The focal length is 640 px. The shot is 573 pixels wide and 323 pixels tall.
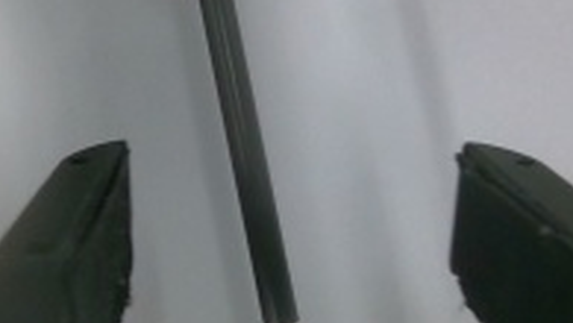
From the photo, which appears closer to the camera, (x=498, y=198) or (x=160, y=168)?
(x=498, y=198)

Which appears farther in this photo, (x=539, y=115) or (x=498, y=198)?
(x=539, y=115)

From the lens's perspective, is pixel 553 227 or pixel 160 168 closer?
pixel 553 227

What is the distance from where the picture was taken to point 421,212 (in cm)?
16.3

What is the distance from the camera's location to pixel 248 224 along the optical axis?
108 mm

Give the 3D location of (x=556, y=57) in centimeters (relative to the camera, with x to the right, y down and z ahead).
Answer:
(6.7, -2.6, 16.4)

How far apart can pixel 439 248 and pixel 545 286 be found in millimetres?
85

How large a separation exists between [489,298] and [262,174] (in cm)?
4.0

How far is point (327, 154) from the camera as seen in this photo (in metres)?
0.167

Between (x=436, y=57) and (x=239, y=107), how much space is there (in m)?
0.076

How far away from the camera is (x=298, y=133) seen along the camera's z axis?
0.169 meters

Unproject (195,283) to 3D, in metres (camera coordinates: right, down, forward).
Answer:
(-0.024, 0.032, 0.167)

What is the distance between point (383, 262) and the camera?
16.3 cm

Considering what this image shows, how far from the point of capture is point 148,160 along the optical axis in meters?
0.172

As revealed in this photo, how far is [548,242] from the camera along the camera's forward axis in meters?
0.076

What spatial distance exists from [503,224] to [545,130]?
0.086 meters

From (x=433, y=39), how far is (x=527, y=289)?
99mm

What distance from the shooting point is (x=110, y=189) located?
8.6 cm

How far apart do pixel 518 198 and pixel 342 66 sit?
0.303ft

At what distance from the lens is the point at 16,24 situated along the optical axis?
0.180m

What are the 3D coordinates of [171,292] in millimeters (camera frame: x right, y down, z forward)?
(-30, 35, 168)
